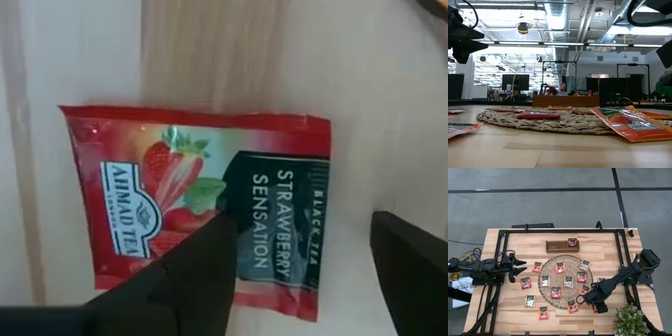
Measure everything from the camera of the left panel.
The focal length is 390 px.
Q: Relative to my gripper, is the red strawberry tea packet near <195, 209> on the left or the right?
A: left
